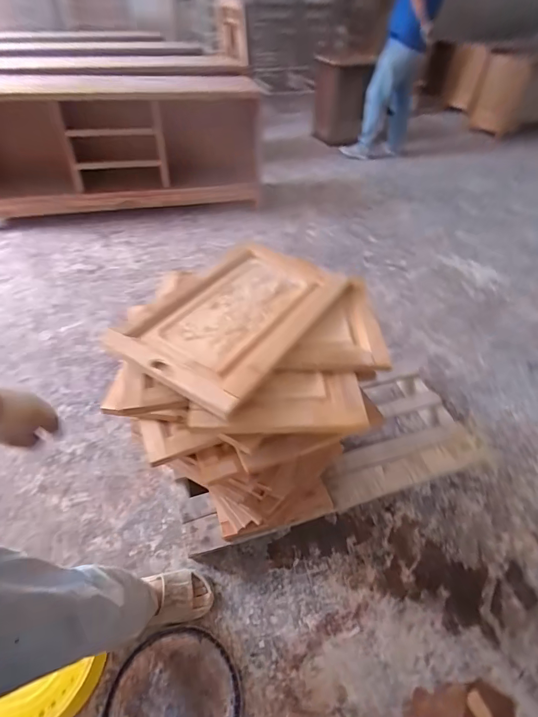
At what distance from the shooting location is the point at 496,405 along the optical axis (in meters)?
1.552

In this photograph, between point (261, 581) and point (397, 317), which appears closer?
point (261, 581)

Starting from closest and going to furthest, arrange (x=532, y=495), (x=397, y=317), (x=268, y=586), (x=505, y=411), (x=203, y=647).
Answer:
1. (x=203, y=647)
2. (x=268, y=586)
3. (x=532, y=495)
4. (x=505, y=411)
5. (x=397, y=317)

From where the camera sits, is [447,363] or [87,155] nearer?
[447,363]

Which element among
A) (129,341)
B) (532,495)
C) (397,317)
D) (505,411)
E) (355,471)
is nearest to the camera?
(129,341)

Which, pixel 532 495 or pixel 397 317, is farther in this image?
pixel 397 317

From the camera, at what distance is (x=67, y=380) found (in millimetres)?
1489

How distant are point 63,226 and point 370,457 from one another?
2296 millimetres

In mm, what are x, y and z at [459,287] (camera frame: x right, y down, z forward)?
(1037, -387, 2042)

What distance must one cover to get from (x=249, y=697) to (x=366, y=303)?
947 millimetres

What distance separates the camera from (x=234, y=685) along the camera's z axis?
85.4 centimetres

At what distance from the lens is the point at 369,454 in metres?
1.208

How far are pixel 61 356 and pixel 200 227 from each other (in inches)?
50.40

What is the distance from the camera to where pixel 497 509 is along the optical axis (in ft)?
3.914

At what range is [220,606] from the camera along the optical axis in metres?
0.989

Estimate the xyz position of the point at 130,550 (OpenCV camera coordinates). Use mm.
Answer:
(-397, 549, 1072)

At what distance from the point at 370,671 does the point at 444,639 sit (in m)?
0.212

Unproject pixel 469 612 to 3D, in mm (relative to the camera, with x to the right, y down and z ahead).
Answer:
(532, 672, 994)

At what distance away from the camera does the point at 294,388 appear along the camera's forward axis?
0.714 m

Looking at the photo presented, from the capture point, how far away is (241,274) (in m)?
0.913

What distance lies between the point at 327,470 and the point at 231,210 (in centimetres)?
198.5

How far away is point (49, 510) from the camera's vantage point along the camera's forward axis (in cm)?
113.3

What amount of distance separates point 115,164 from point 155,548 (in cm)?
212.9
